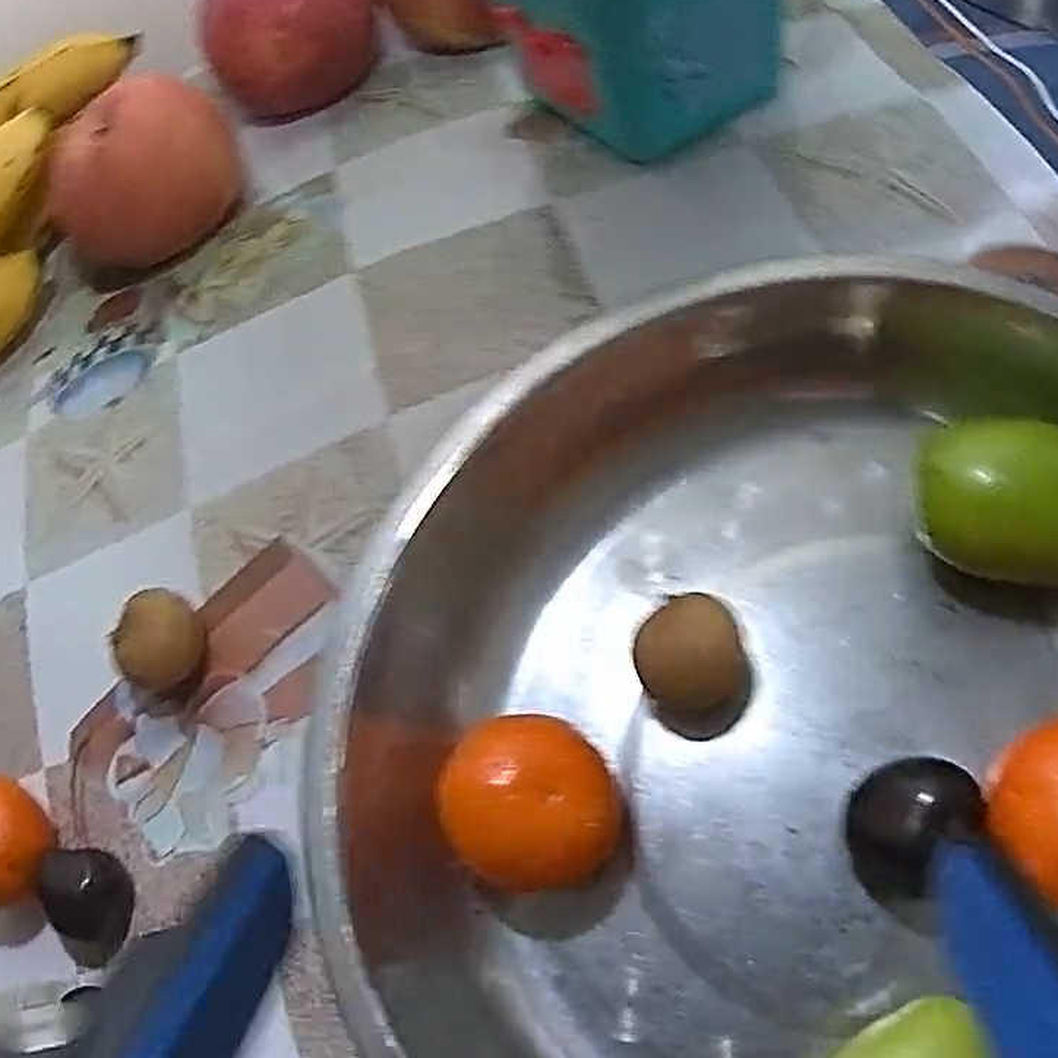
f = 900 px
Tell me how wide the orange near (x=530, y=807) is. (in centimetres)
4 centimetres
depth from camera for the brown fruit near (x=157, y=641)
(in centimetres)
20 centimetres
Any idea how far the dark cherry near (x=905, y=807) is from the orange near (x=530, y=807) (centimetres)?
7 centimetres
